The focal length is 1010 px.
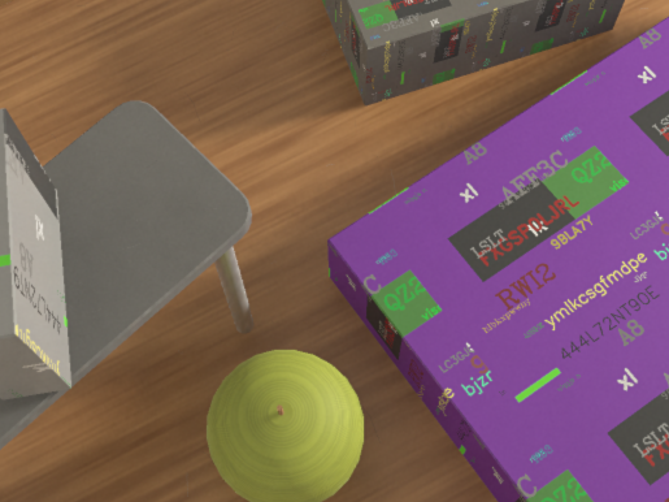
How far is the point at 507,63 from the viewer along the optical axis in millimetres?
596

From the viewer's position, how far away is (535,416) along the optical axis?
1.527ft

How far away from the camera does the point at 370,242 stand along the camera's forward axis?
49.7cm

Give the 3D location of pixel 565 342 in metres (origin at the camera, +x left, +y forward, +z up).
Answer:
(-0.107, 0.478, -0.042)

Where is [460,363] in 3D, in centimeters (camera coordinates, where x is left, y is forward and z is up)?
(-5.8, 47.5, -5.2)

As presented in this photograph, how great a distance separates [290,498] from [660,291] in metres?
0.198

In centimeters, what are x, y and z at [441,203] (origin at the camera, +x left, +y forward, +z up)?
(-5.3, 50.5, 2.4)

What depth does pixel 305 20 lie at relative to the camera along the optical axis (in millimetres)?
609

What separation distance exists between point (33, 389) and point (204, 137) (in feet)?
0.773

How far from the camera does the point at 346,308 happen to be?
1.777ft

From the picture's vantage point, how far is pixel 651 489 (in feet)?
1.488

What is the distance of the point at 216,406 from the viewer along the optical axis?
0.468 metres

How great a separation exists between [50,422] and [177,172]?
176 millimetres

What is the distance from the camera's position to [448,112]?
0.585m

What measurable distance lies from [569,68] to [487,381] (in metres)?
0.217

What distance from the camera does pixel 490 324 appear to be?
1.580 feet
